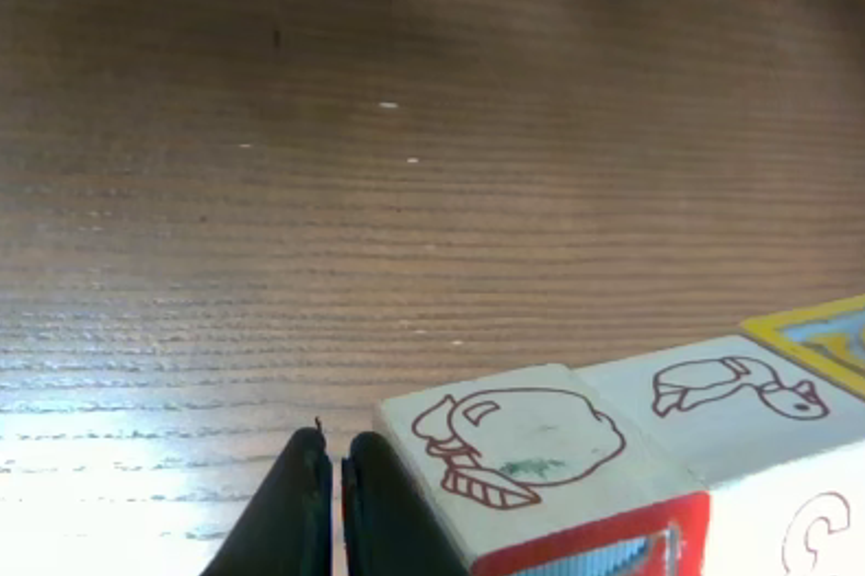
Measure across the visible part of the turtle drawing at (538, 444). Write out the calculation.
Actual span ≈ 2.3 cm
Endpoints: (433, 457), (620, 435)
Span in pixels = √((620 − 433)² + (457 − 435)²) = 188 px
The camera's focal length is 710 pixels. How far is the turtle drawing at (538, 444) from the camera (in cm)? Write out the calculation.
Depth = focal length × actual span ÷ span in pixels = 710 × 2.3 ÷ 188 = 8.7 cm
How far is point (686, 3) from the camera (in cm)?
24.2
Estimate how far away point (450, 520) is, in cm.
7.4
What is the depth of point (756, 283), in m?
0.263
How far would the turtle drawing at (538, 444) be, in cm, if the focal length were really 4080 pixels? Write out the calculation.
Depth = focal length × actual span ÷ span in pixels = 4080 × 2.3 ÷ 188 = 49.9 cm
